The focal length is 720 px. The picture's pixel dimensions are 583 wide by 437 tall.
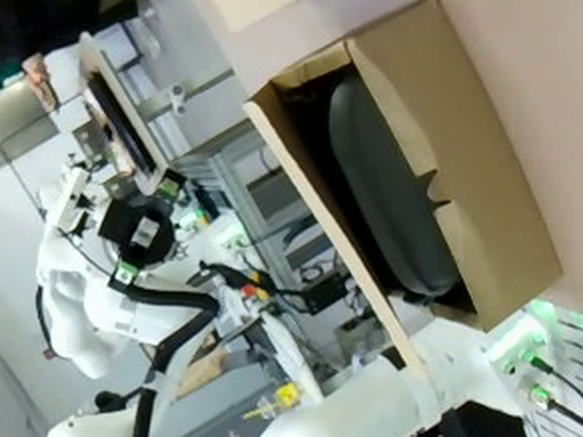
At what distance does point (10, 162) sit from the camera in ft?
18.115

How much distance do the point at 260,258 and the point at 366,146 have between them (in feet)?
5.766

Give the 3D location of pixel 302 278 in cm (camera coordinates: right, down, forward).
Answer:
(4.0, 20.7, 254.2)

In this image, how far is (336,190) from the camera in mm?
721

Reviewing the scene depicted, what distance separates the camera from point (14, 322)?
18.564 feet

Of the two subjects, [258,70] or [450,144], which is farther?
[258,70]

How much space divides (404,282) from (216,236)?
1.774 m

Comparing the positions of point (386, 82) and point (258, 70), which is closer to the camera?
point (386, 82)

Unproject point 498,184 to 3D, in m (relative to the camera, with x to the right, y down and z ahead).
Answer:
(0.165, -0.029, 0.567)

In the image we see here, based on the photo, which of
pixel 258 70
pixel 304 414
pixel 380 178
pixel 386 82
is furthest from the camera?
pixel 258 70

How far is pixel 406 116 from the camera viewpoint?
0.534 metres

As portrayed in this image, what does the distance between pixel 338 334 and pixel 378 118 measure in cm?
213.9

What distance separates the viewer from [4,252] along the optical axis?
559.3 centimetres

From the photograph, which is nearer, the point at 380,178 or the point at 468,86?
the point at 468,86

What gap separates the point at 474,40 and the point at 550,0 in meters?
0.099

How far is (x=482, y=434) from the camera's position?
2316 mm

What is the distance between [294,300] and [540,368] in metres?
1.561

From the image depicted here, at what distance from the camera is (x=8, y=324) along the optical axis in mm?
5648

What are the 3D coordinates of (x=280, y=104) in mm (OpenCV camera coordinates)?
(-9, -109, 696)

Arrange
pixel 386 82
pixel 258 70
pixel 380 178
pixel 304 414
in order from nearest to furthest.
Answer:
pixel 386 82, pixel 380 178, pixel 304 414, pixel 258 70

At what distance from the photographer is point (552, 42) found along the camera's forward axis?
0.432 m

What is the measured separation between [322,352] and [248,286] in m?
0.457

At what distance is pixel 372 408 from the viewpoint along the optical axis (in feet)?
2.840
